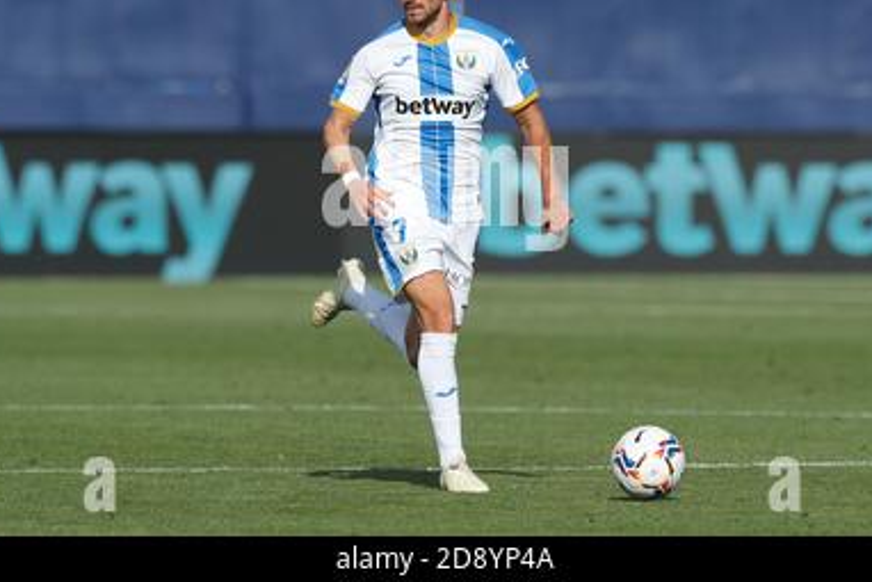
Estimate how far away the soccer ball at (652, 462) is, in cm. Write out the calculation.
Opposite edges: (610, 461), (686, 461)
True size ~ 31.0 cm
Size in pixels = 686 - 610 = 76 px
Focal length ~ 2620 px
Depth = focal length * true size / size in pixels = 2620 * 31.0 / 76 = 1068.7 cm
